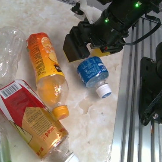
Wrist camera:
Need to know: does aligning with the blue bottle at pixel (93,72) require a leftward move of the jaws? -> No.
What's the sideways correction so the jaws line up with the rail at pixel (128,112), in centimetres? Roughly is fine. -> Right 11 centimetres.
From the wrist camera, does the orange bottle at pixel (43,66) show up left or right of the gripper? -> Left.
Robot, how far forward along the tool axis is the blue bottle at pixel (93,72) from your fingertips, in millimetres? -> Approximately 263 millimetres.
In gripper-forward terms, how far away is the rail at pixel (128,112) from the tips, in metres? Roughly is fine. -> Approximately 0.26 metres.
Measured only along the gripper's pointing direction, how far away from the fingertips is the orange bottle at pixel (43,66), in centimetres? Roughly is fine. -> Approximately 25 centimetres.
